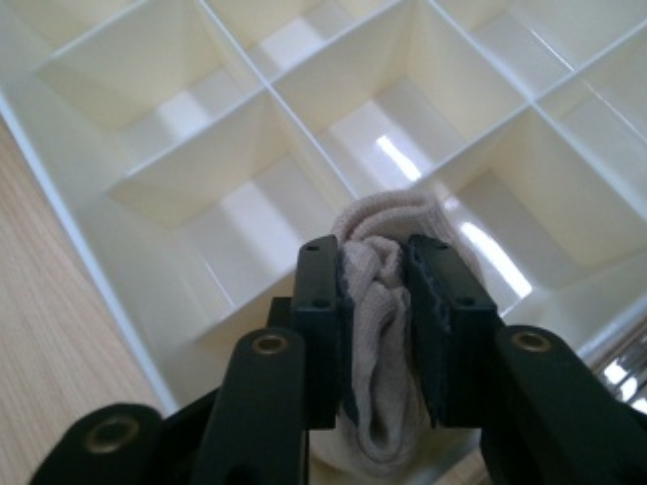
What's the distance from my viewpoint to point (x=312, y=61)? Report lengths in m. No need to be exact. 0.15 meters
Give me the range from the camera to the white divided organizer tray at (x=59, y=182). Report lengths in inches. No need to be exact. 5 inches
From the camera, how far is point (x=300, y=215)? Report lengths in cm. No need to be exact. 18 centimeters
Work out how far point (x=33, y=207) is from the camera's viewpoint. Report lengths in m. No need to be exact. 0.20 meters
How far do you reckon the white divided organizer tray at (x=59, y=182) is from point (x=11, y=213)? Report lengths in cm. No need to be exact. 11 centimeters
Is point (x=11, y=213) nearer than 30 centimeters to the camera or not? Yes
